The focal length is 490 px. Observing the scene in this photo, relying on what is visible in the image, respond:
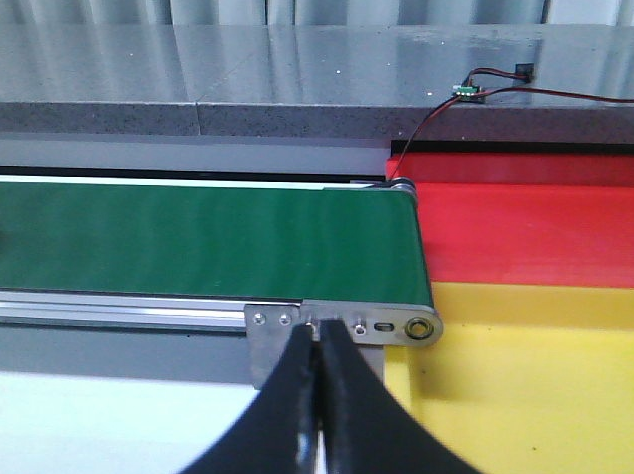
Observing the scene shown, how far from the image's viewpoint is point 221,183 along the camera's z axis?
0.597 meters

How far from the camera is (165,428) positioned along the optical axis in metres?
0.300

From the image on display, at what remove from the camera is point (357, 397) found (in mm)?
81

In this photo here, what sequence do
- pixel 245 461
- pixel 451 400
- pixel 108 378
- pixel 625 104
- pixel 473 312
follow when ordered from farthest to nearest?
pixel 625 104 → pixel 473 312 → pixel 108 378 → pixel 451 400 → pixel 245 461

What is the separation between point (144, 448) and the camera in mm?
289

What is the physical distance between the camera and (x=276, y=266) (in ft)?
1.053

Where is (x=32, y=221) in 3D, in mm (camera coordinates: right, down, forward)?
(-218, -12, 380)

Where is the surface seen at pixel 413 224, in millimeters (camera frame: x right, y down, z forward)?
(71, -9, 366)

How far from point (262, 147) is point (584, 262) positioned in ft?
1.168

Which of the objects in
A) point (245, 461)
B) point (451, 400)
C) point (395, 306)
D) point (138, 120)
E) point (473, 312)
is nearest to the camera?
point (245, 461)

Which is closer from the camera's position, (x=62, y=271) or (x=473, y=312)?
(x=62, y=271)

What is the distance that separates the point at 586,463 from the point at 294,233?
8.72 inches

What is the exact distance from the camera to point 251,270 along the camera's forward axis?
318 mm

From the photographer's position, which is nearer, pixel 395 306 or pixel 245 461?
pixel 245 461

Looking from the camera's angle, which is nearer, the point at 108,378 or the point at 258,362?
the point at 258,362

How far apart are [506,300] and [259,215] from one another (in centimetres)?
19.3

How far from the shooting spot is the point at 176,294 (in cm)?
29.8

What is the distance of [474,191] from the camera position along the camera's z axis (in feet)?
1.826

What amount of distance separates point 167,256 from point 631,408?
305mm

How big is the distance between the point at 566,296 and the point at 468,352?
0.083m

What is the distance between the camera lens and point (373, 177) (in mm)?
596

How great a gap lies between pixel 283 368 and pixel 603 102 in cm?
54.8

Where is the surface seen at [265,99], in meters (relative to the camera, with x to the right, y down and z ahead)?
(-0.058, -0.157, 0.560)
